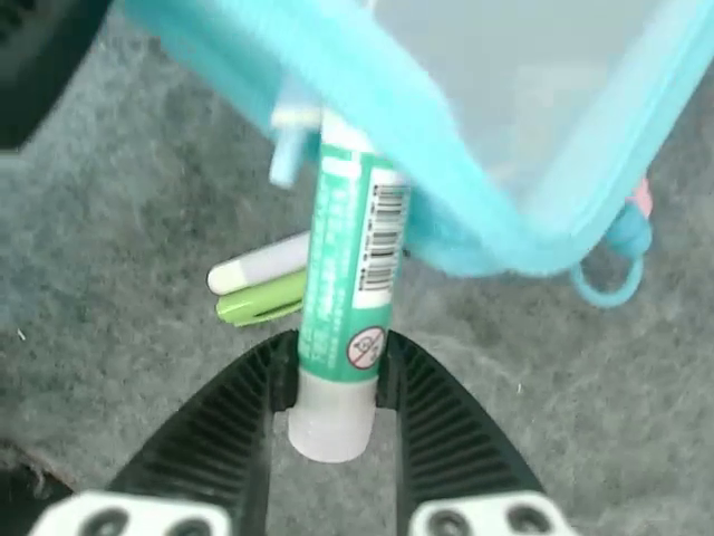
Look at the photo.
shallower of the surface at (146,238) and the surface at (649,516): surface at (146,238)
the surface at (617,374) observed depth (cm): 22
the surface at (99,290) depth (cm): 20
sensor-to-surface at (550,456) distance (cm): 23
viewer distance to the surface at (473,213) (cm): 10
